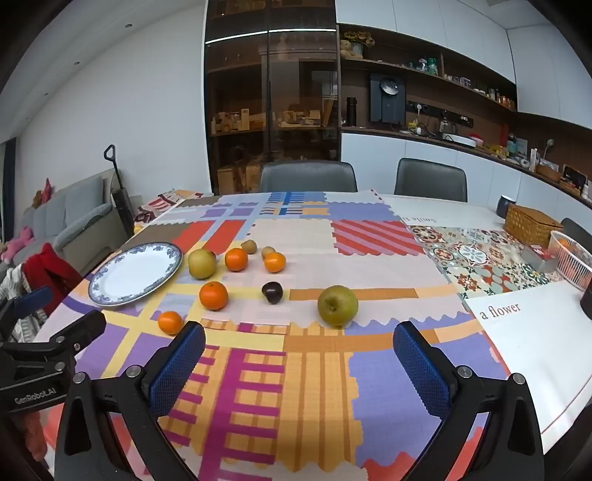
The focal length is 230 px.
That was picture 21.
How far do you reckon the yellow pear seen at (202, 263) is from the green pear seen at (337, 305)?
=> 21.5 cm
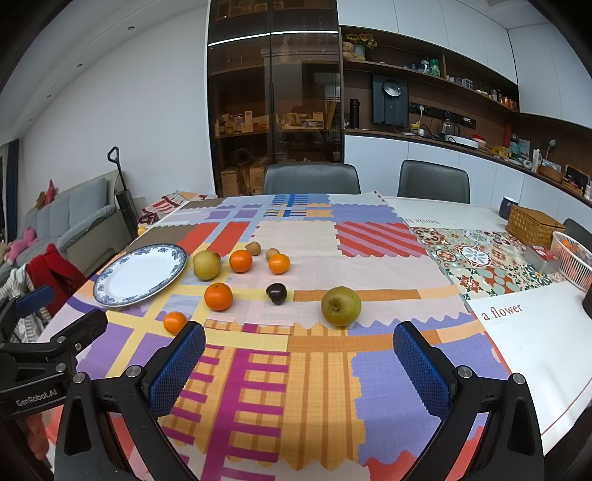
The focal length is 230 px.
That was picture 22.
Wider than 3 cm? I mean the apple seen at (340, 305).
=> Yep
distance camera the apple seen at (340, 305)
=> 25.4 cm
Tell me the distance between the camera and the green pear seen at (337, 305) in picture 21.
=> 25.0 cm
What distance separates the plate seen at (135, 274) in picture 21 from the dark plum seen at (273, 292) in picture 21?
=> 28.5 cm
